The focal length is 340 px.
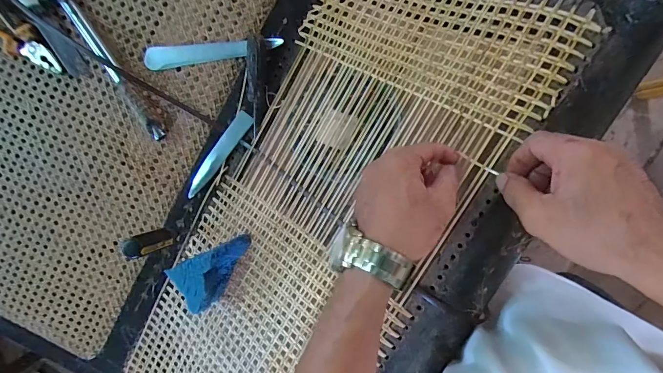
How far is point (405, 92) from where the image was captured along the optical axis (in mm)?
381

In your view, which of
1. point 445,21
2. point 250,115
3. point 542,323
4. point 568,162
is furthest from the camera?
point 250,115

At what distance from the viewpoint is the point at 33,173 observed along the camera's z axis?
0.481 meters

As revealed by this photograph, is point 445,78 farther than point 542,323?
Yes

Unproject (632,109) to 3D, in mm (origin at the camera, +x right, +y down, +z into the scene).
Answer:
(973, -250, 1101)

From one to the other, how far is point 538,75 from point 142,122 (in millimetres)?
462

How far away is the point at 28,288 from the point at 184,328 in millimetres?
257

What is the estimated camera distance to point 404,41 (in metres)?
0.393

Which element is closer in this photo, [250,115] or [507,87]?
[507,87]

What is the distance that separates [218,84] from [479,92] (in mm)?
325

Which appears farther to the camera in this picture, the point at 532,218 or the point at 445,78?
the point at 445,78

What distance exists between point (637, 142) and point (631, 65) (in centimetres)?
108.7

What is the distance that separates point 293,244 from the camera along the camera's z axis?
0.421 meters

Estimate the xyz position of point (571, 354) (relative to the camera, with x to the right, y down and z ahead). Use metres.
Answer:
(0.179, 0.125, 0.254)

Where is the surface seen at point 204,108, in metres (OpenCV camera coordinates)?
(-0.172, -0.105, 0.461)

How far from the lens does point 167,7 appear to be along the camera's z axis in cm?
44.5

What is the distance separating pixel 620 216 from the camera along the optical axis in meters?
0.219

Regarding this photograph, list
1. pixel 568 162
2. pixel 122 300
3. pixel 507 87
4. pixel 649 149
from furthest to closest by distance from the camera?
pixel 649 149, pixel 122 300, pixel 507 87, pixel 568 162

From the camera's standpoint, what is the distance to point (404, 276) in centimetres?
25.3

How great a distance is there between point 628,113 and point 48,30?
1.487 m

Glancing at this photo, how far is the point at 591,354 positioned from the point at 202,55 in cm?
51.0

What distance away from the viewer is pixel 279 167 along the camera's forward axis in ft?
1.455

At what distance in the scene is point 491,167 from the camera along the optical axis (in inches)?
12.94
